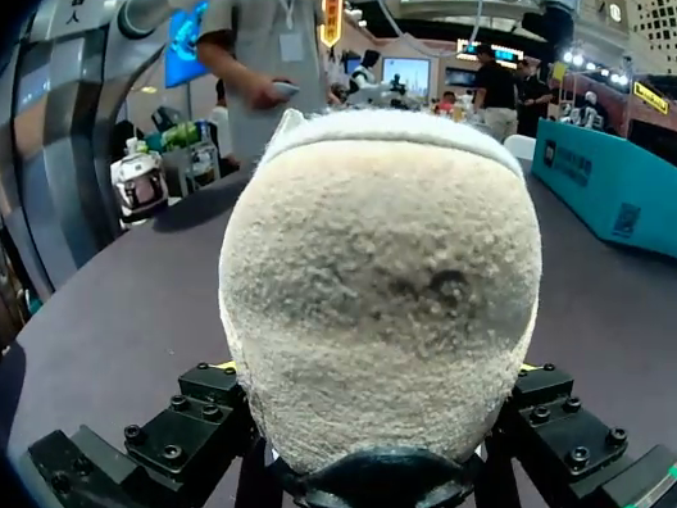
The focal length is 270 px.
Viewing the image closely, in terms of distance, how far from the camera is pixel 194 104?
85.65 inches

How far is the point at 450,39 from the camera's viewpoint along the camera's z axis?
14.691ft

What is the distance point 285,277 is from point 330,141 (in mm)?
28

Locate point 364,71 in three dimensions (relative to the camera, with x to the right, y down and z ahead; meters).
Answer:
(0.222, -2.054, 2.529)

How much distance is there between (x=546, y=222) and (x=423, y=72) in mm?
6037

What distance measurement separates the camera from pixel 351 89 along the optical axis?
277.7 centimetres

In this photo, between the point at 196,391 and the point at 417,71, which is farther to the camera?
the point at 417,71

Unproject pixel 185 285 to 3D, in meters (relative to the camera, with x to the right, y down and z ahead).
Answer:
(-0.130, 0.026, 0.201)

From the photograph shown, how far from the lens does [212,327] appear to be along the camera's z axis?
0.16 meters

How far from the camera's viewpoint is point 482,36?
404.9 centimetres

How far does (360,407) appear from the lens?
0.05 m

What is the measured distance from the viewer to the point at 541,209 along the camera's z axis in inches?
12.32

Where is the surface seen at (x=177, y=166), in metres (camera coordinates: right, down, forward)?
(-1.209, -0.633, 1.666)

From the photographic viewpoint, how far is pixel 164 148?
1.57 meters

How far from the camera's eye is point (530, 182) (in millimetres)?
435

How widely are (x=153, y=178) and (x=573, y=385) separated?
1.81 m

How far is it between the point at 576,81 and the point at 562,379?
6214mm

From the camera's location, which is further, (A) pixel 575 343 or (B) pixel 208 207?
(B) pixel 208 207

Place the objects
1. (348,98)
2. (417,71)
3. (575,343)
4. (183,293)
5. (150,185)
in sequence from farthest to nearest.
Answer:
(417,71), (348,98), (150,185), (183,293), (575,343)

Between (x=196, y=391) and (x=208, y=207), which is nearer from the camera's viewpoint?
(x=196, y=391)

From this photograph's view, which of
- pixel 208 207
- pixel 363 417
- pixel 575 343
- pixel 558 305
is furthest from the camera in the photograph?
pixel 208 207

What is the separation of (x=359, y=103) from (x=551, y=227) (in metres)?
3.26

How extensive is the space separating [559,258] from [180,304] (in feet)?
1.13
